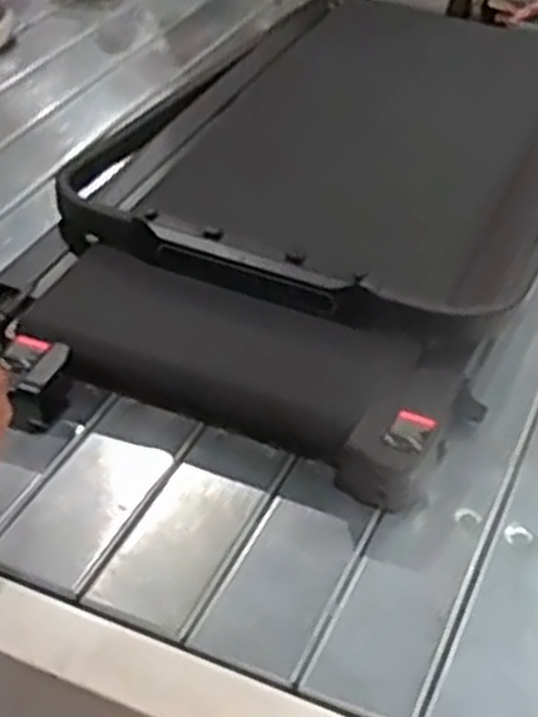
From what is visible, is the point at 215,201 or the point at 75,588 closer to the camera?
the point at 75,588

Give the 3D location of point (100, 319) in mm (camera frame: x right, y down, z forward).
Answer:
(-182, -41, 1077)

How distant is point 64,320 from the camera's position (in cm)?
106.3

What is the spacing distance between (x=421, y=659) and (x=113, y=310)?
519mm

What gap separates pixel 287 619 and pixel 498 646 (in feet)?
0.588

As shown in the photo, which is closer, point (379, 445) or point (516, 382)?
point (379, 445)

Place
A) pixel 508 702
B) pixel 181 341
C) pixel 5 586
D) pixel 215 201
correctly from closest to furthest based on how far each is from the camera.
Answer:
pixel 508 702, pixel 5 586, pixel 181 341, pixel 215 201

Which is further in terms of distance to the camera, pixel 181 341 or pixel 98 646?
pixel 181 341

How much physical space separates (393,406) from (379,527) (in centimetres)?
11.3

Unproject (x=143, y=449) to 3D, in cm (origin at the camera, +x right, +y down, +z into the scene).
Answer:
(-12.4, 9.2, 97.3)

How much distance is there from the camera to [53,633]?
2.558 feet

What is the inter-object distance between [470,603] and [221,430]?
1.020 ft

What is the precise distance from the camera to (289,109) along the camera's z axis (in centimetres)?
137.7

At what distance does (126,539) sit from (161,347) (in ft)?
0.839

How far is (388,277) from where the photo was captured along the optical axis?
3.321 ft

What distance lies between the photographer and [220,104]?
1.402 metres

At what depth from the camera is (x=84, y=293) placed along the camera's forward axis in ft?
3.581

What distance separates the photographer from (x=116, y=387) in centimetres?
102.2

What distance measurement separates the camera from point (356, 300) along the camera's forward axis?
3.300ft

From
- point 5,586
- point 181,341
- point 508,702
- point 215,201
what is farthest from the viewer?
point 215,201

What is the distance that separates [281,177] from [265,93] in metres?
0.215

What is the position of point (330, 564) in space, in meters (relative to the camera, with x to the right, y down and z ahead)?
(0.055, 0.186, 0.858)

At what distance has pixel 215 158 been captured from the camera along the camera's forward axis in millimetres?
1302
